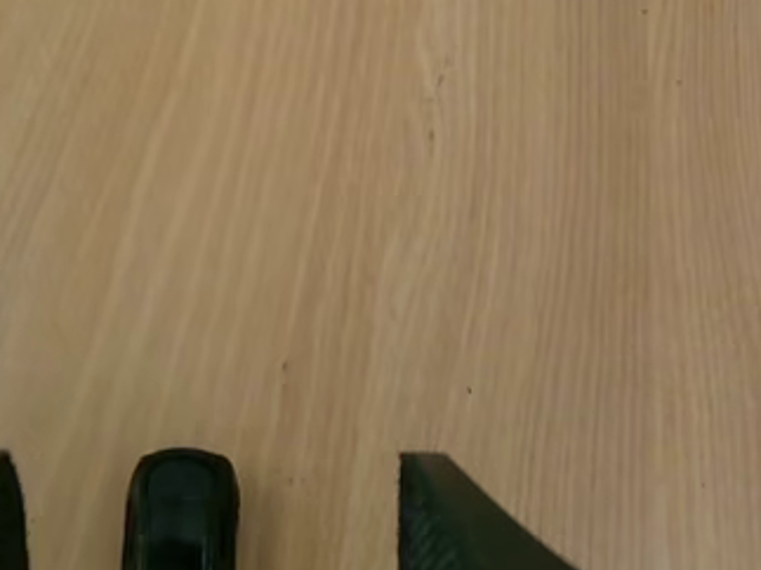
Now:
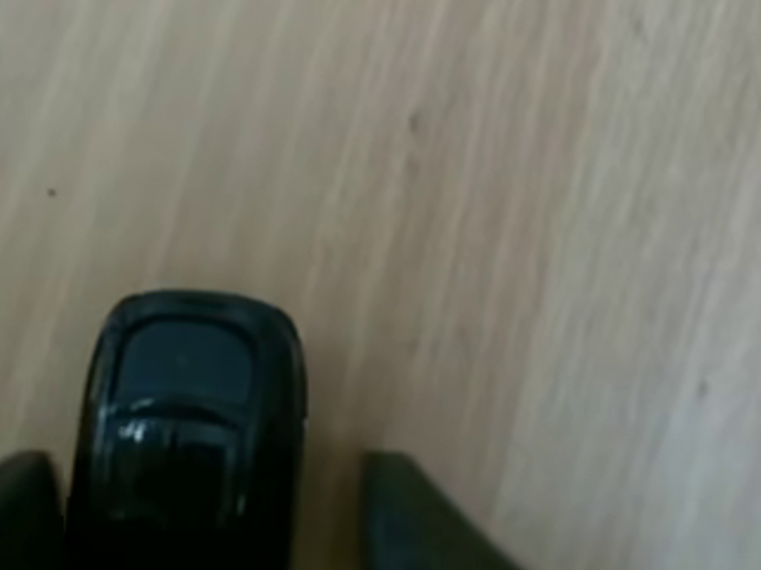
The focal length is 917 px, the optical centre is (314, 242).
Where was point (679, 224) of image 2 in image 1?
[421, 409]
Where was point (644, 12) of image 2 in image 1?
[395, 306]
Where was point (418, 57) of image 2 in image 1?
[284, 333]
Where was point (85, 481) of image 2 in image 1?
[134, 538]
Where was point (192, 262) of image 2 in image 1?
[172, 444]
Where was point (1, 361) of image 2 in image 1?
[69, 503]
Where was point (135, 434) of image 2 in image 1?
[157, 515]
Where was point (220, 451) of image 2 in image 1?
[199, 520]
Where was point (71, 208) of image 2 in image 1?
[106, 419]
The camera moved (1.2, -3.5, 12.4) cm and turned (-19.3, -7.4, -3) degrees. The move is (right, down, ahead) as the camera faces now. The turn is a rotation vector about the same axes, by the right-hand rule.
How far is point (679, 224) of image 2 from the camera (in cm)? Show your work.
Same point in image 1: (421, 409)
Lens distortion: small
Without the rotation = (421, 409) rotated by (19.3, 7.4, 3) degrees = (543, 106)
Shift in x = 543 - 679 = -136 px
Pixels from centre = 543 - 314 = 229 px
Depth = (focal length * move right - pixels from centre * move ahead) / shift = (917 * 1.2 - 229 * 12.4) / (-136) = (1100.4 - 2839.6) / (-136) = -1739.2 / (-136) = 12.8 cm
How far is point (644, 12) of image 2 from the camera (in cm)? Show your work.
Same point in image 1: (395, 306)
Lens distortion: small
Without the rotation = (395, 306) rotated by (19.3, 7.4, 3) degrees = (527, -3)
Shift in x = 527 - 644 = -117 px
Pixels from centre = 527 - 314 = 213 px
Depth = (focal length * move right - pixels from centre * move ahead) / shift = (917 * 1.2 - 213 * 12.4) / (-117) = (1100.4 - 2641.2) / (-117) = -1540.8 / (-117) = 13.2 cm
